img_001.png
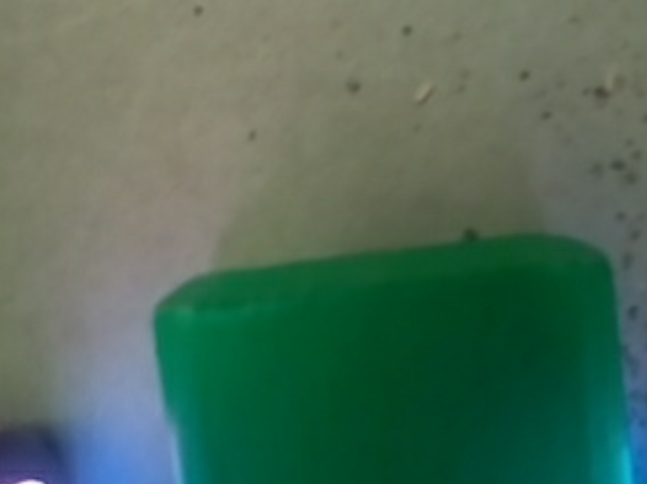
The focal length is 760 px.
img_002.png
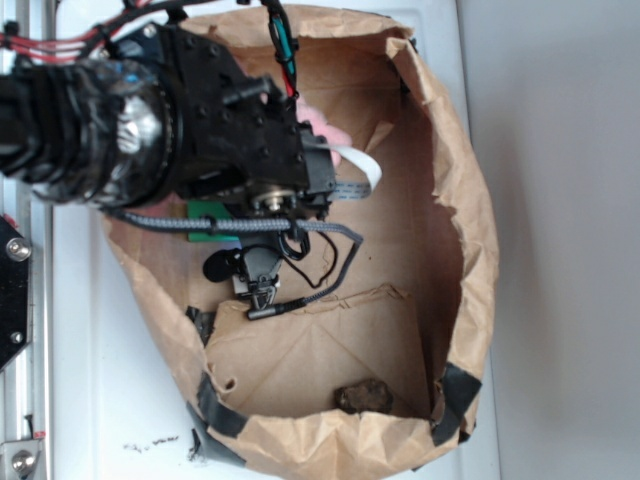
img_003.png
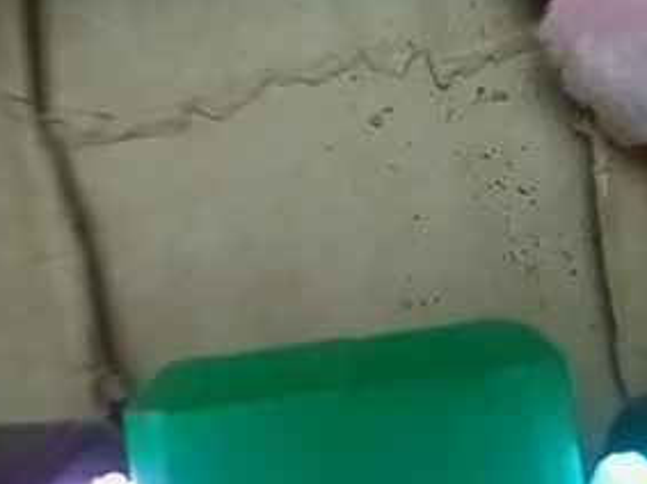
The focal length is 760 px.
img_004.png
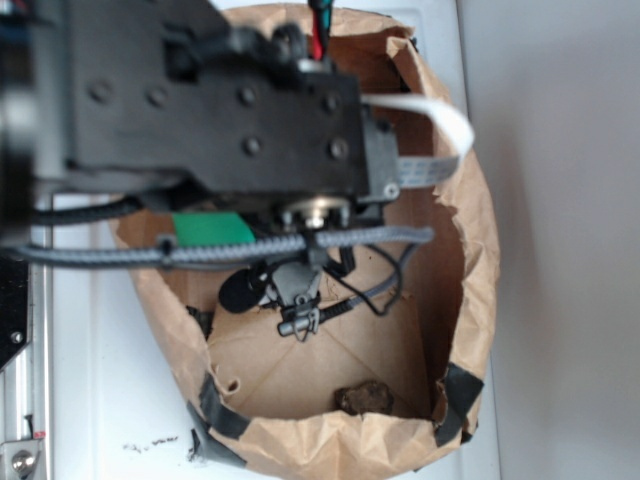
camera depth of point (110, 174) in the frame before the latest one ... 0.158m
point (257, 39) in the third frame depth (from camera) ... 0.157m
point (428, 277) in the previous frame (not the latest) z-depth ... 0.160m
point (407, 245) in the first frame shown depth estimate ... 0.062m
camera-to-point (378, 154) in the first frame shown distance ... 0.061m
